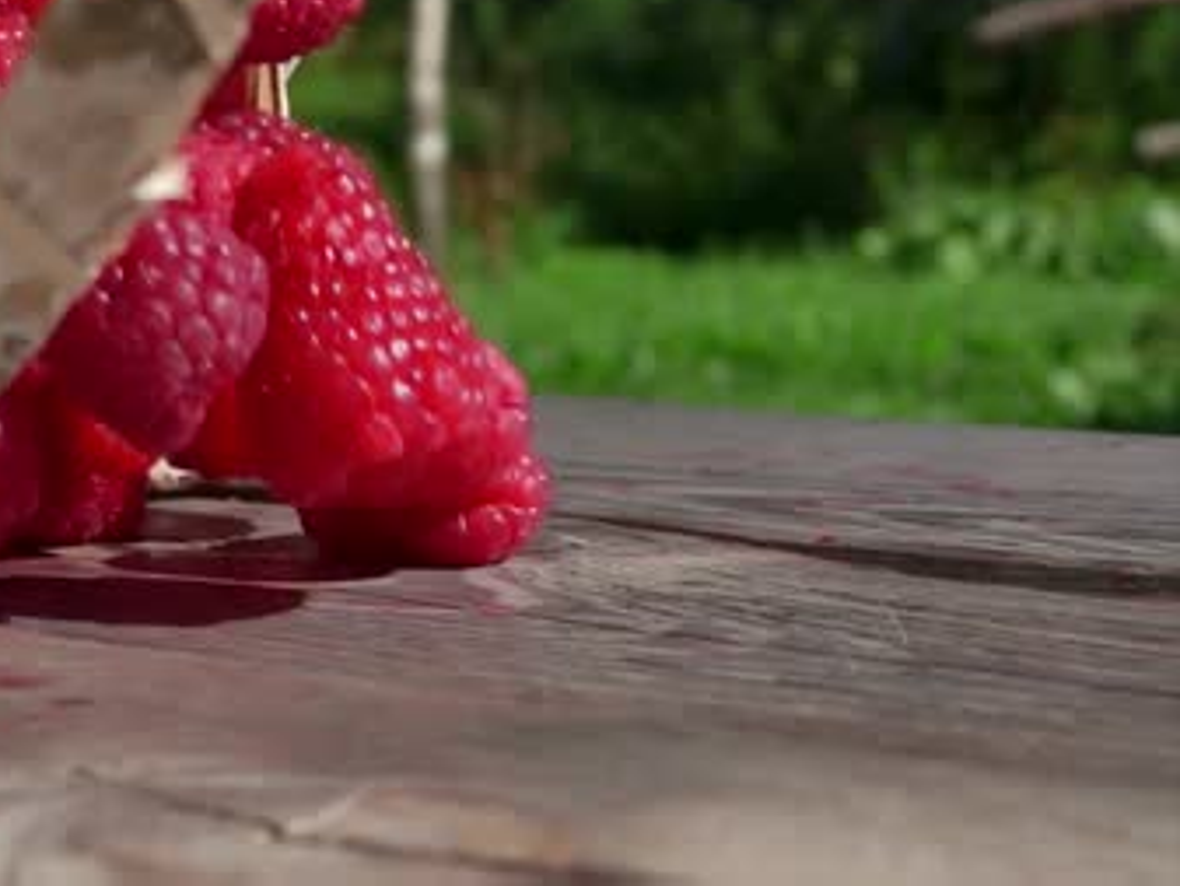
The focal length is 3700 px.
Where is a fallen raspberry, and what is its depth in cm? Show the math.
Pixel: (362, 351)
Endpoints: (278, 148), (428, 506)
Span in the image = √((428 - 278)² + (506 - 148)²) = 388 px
Actual span ≈ 2.9 cm
Distance from the camera = focal length × actual span / span in the image = 3700 × 2.9 / 388 = 27.7 cm
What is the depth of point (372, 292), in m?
0.277
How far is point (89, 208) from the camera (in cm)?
21.3
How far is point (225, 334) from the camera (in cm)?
26.2
